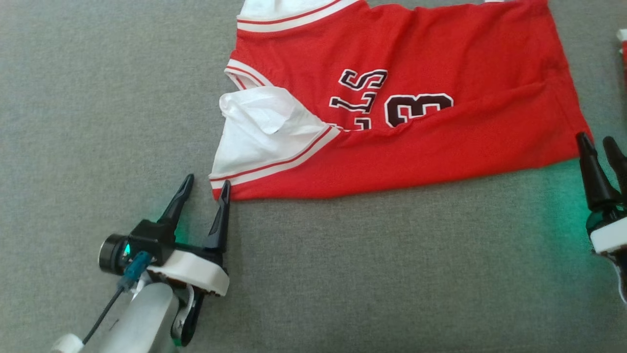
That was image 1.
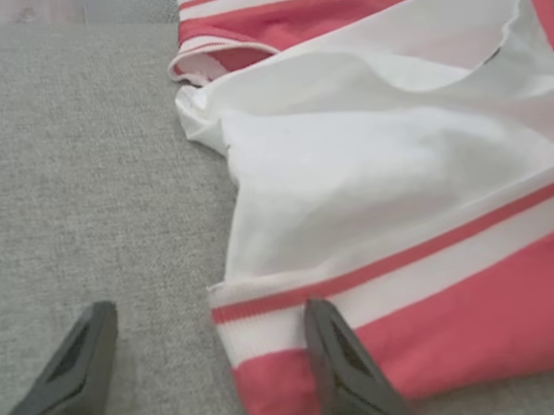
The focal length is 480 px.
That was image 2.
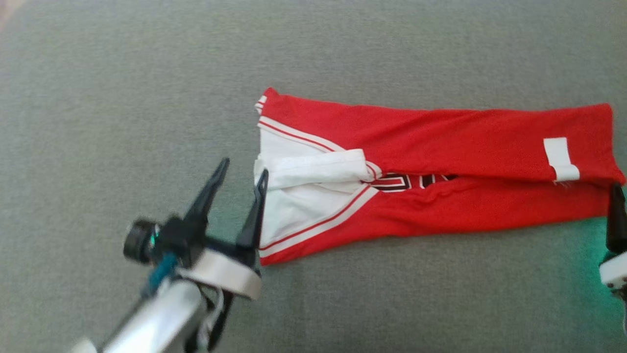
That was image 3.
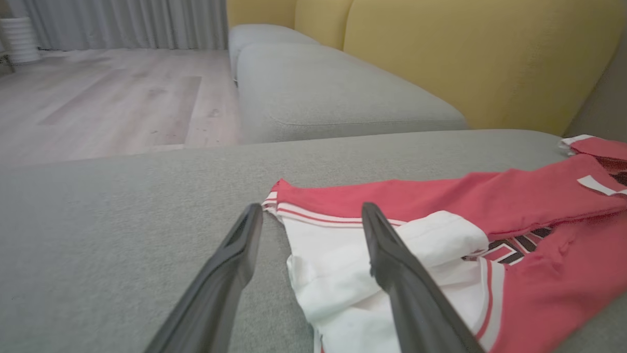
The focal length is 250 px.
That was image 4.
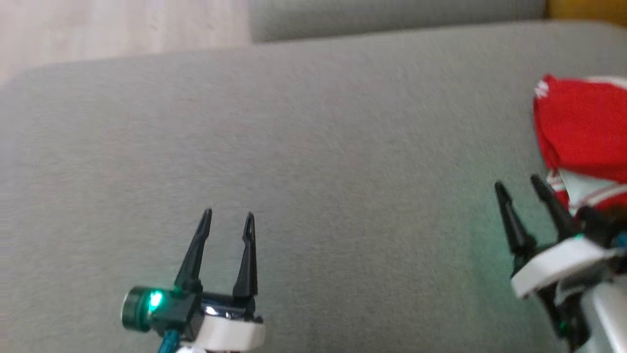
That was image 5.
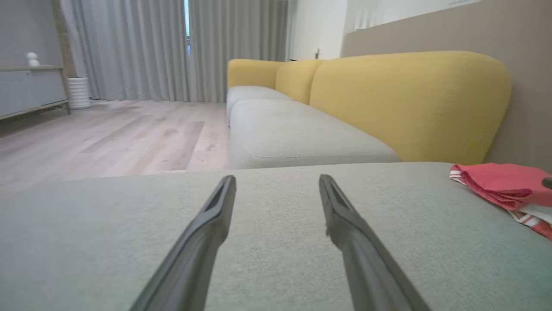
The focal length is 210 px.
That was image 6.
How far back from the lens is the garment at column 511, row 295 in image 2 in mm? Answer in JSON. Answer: {"value_mm": 120}
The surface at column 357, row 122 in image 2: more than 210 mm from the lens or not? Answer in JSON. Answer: {"value": false}
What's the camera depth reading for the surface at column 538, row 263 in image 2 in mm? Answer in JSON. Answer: {"value_mm": 129}
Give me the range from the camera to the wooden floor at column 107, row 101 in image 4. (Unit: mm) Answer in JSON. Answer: {"value_mm": 1453}
